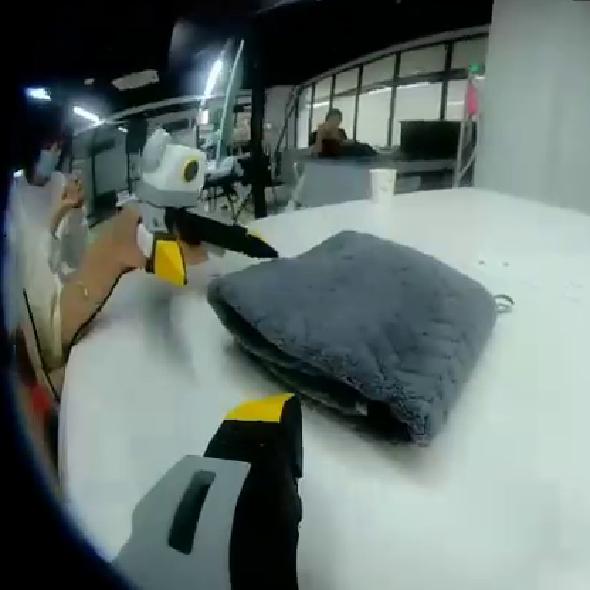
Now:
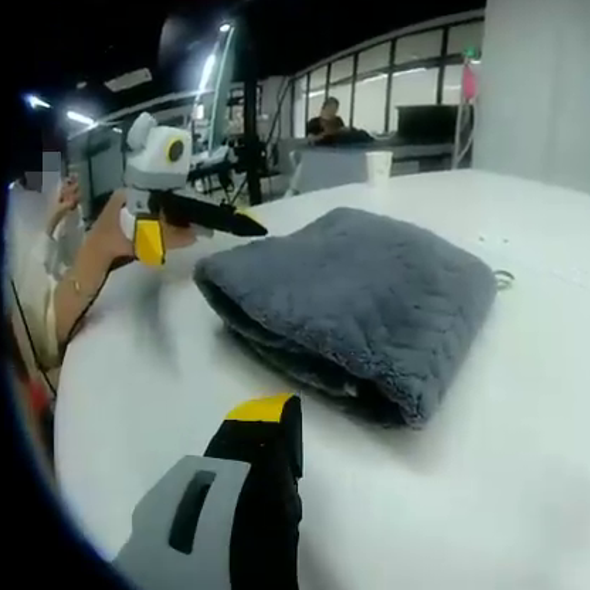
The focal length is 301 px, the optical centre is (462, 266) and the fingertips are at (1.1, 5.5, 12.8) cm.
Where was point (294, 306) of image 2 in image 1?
[311, 332]
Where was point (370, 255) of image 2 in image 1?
[377, 280]
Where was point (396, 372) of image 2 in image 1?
[406, 395]
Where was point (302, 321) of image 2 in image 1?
[319, 347]
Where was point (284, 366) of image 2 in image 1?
[297, 385]
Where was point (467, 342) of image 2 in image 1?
[470, 366]
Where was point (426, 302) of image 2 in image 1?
[432, 329]
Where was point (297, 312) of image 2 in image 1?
[313, 338]
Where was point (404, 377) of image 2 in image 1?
[413, 400]
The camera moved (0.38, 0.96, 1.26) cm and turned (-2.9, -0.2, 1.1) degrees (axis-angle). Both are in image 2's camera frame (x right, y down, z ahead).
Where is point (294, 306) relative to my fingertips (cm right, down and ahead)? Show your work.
Match in image 1: (311, 332)
Lens distortion: too large to triangulate
Depth: about 14.5 cm
Right of the camera: about -9.2 cm
Down from the camera: about 2.2 cm
From the fingertips = (right, down, depth) - fingertips = (-9.2, 2.2, 14.5) - (1.1, 5.5, 12.8) = (-10.3, -3.3, 1.7) cm
Is that point where the fingertips would close? no
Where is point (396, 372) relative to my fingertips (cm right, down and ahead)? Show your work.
Match in image 1: (406, 395)
Lens distortion: small
With the camera's turn undone = (406, 395) rotated by (2.9, 0.2, -1.1) degrees = (410, 378)
Shift in x = 410 - 396 = 14 px
Pixels from centre = 410 - 462 = -52 px
Depth = (focal length * move right - pixels from centre * move ahead) / shift = (301 * 0.38 - (-52) * 1.26) / 14 = (114.38 - (-65.52)) / 14 = 179.9 / 14 = 12.8 cm
Right of the camera: about -3.0 cm
Down from the camera: about 4.8 cm
From the fingertips = (right, down, depth) - fingertips = (-3.0, 4.8, 12.8) - (1.1, 5.5, 12.8) = (-4.1, -0.7, 0.0) cm
Is that point where the fingertips would close? maybe
